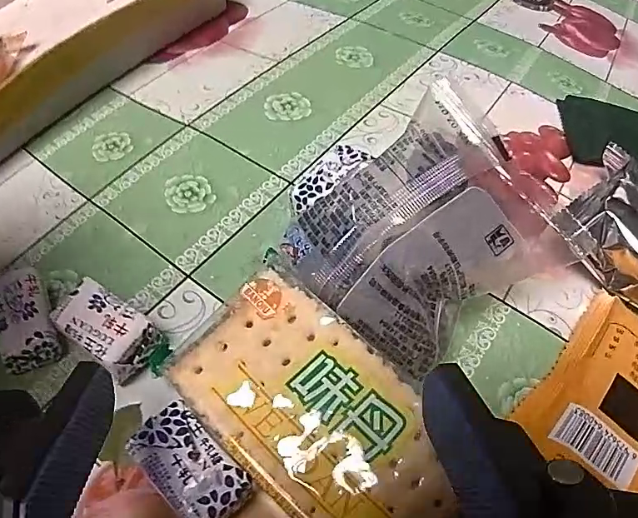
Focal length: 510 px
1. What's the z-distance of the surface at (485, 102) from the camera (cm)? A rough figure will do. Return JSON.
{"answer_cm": 25}
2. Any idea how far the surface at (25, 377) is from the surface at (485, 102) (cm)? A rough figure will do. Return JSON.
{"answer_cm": 24}
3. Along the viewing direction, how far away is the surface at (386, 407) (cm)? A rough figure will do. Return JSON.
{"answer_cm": 13}
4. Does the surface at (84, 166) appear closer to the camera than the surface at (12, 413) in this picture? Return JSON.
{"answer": false}
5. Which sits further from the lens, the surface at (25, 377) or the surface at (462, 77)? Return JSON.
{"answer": "surface at (462, 77)"}
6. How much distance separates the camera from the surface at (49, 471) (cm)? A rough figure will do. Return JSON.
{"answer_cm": 7}
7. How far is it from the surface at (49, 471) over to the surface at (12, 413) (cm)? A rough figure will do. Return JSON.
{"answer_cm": 6}
